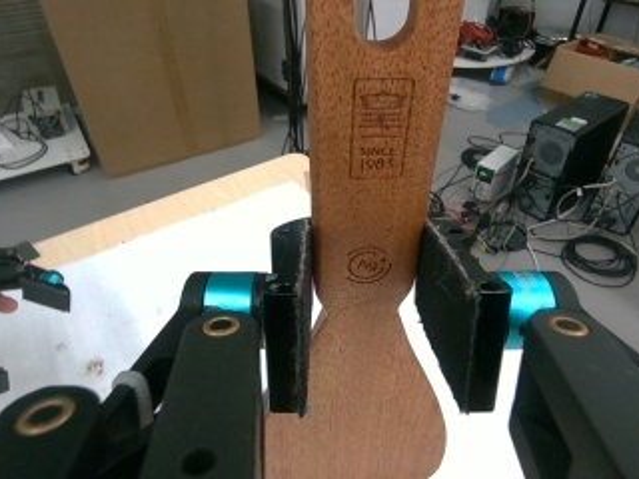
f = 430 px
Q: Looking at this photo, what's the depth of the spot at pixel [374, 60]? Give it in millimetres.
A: It's roughly 77 millimetres from the lens.
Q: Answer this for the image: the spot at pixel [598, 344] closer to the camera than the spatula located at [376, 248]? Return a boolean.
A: true
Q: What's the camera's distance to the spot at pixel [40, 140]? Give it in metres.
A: I'd estimate 2.005 metres.
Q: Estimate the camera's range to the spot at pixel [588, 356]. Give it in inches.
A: 2.4 inches.
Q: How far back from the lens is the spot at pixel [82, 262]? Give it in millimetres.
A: Approximately 550 millimetres.
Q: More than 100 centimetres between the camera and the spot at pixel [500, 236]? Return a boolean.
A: true
